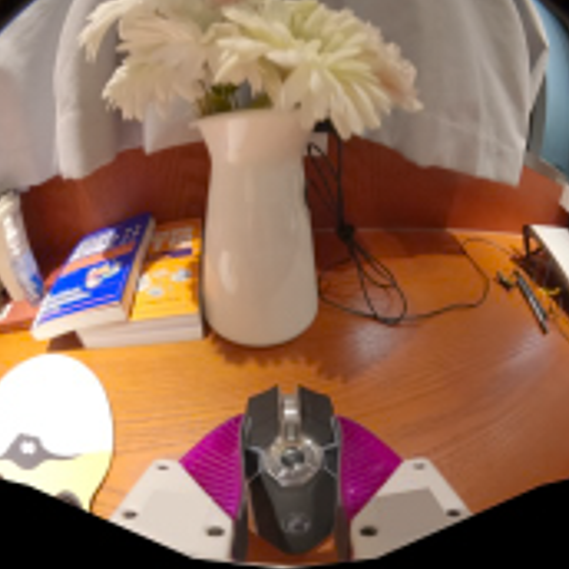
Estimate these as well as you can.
<question>Could you tell me how far apart the surface at 355,415 and the surface at 375,332 really are?</question>
<answer>Just about 0.109 m.</answer>
<question>Let me know the depth of the surface at 425,385.</question>
<answer>0.257 m or so.</answer>
<question>Please report the distance between the lens and the surface at 200,183.</question>
<answer>Depth: 0.409 m.</answer>
<question>Could you work out the distance between the surface at 352,170 and the surface at 378,431?</question>
<answer>I'd say 0.385 m.</answer>
<question>Can you tell how far the surface at 180,163 is from the camera?</question>
<answer>Estimated at 0.383 m.</answer>
<question>Distance of the surface at 352,170 from the lens?</question>
<answer>Roughly 0.439 m.</answer>
<question>From where the camera stands, is the surface at 375,332 or the surface at 355,415 closer?</question>
<answer>It's the surface at 355,415.</answer>
